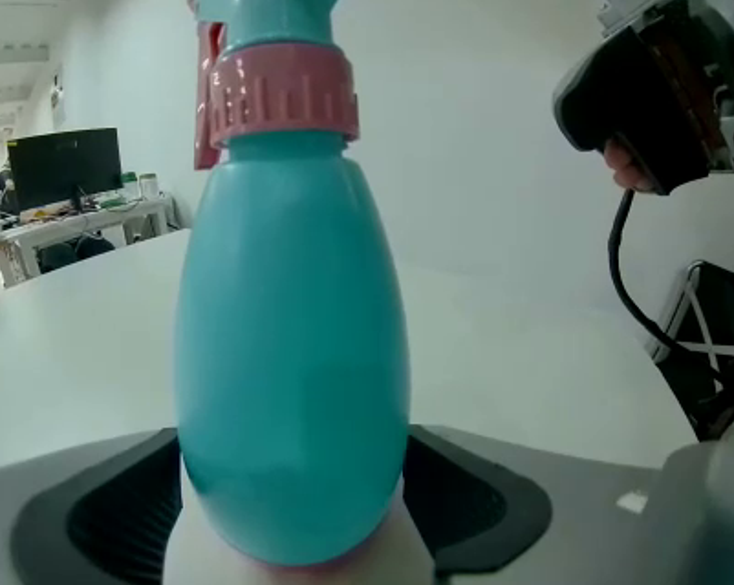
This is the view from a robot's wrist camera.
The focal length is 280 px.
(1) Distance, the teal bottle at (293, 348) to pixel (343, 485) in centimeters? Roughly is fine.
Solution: 3cm
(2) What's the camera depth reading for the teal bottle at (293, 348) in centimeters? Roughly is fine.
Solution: 5cm
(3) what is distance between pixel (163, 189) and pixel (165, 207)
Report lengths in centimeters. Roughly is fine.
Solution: 18cm
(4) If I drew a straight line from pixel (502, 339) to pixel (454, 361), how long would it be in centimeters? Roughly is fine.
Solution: 7cm
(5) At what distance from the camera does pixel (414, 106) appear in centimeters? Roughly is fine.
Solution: 89cm
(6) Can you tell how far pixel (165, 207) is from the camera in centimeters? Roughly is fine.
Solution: 136cm
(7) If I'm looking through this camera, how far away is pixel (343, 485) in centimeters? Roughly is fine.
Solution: 5cm
